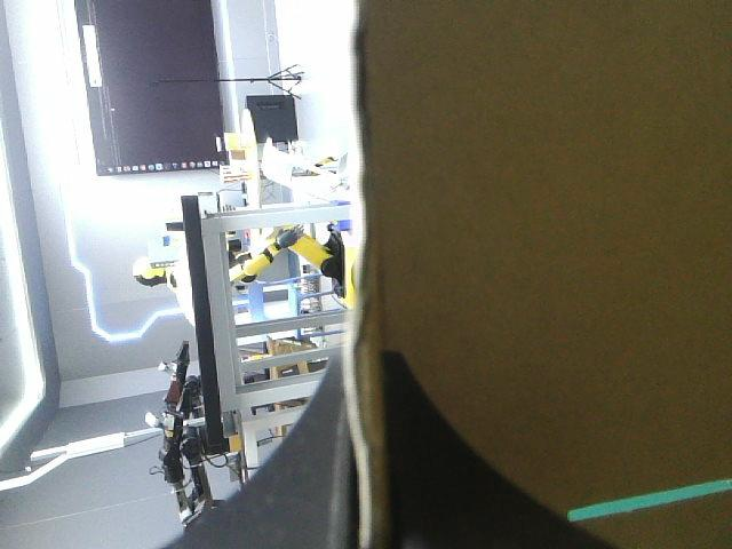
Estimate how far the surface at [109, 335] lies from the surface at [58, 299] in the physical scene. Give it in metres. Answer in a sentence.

The surface at [58, 299] and the surface at [109, 335] are 0.510 metres apart.

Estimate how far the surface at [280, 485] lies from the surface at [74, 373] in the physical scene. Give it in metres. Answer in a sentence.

The surface at [74, 373] and the surface at [280, 485] are 5.585 metres apart.

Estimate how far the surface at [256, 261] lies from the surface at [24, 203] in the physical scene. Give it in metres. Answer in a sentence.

The surface at [24, 203] and the surface at [256, 261] are 2.582 metres apart.

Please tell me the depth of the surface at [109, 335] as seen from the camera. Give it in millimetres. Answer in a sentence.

The distance from the camera to the surface at [109, 335] is 4969 millimetres.

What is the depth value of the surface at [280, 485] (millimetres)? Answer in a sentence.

The depth of the surface at [280, 485] is 72 millimetres.

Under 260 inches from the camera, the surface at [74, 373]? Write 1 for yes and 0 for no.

1

